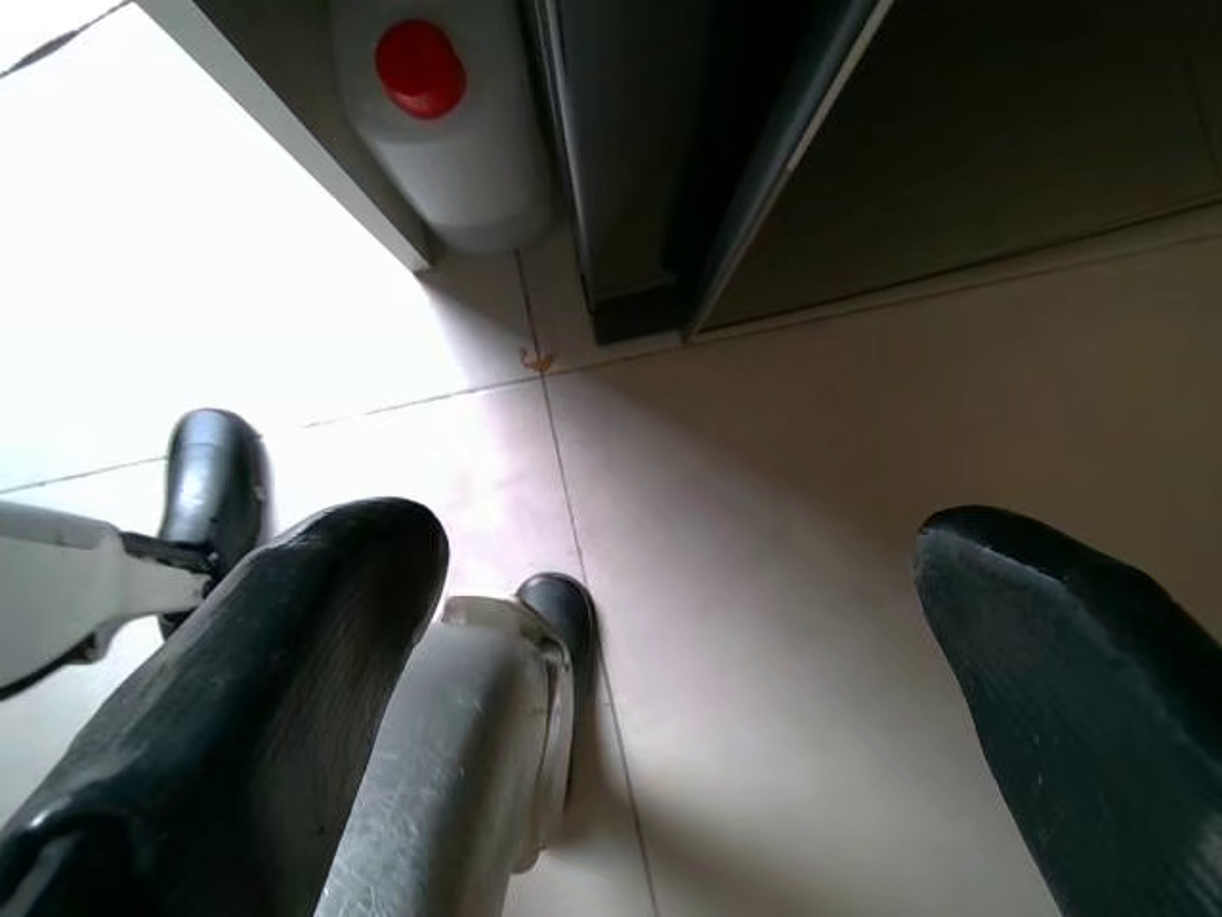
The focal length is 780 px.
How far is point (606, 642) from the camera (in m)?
0.625
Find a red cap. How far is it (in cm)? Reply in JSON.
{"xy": [422, 75], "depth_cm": 40.0}
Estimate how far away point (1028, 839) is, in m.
0.081
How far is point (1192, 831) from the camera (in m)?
0.061
